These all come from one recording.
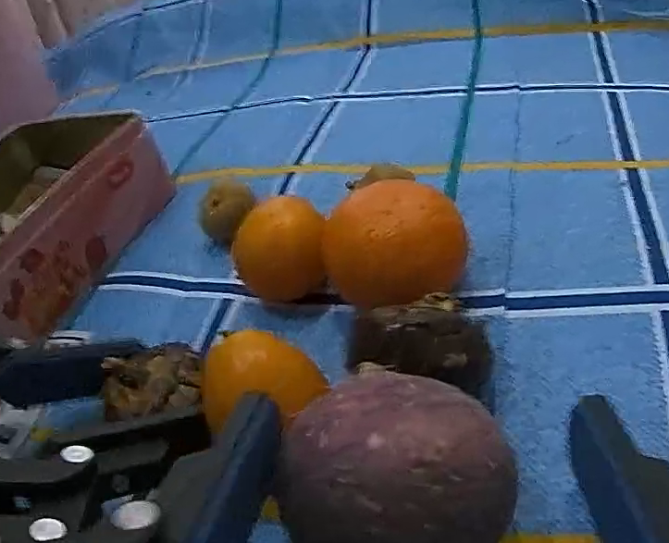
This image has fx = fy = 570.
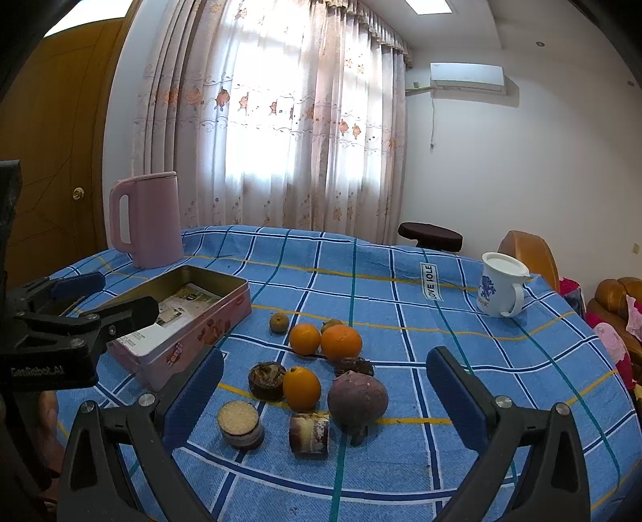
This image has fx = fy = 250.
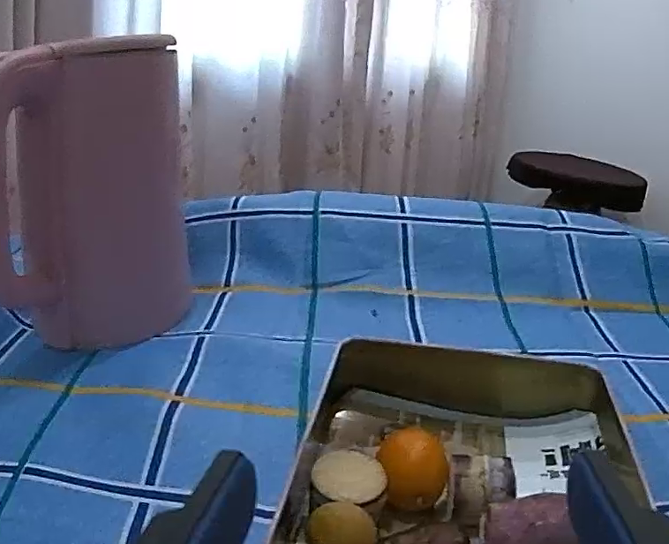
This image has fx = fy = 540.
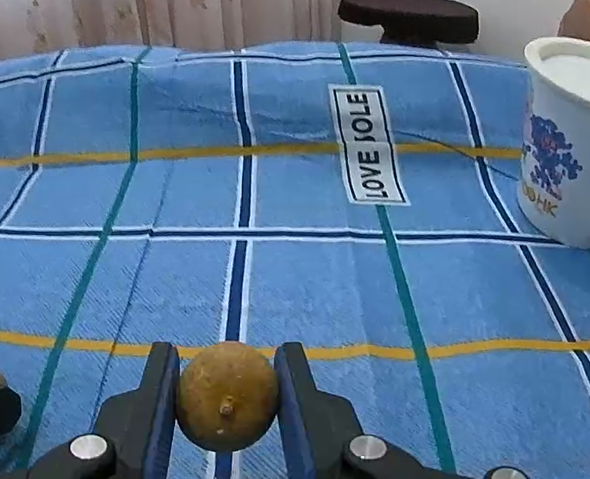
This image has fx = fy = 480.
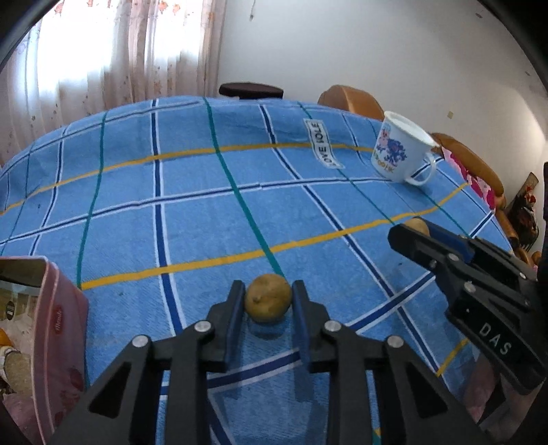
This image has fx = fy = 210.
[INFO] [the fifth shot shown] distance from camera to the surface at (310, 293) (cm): 13.9
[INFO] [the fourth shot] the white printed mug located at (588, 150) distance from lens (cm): 20.1
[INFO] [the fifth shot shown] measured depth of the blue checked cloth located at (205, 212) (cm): 17.4
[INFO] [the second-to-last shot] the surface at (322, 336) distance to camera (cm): 19.0
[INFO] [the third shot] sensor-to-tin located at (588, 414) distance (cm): 27.0
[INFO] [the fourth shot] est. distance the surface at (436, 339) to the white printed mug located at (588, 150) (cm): 12.3
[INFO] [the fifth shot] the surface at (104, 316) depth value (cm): 9.9
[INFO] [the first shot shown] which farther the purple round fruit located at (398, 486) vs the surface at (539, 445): surface at (539, 445)
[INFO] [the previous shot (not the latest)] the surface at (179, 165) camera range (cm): 29.3
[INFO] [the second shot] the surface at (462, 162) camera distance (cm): 197.9
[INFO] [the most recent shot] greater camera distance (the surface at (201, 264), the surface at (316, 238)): surface at (316, 238)
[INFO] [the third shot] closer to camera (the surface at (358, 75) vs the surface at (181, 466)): surface at (181, 466)
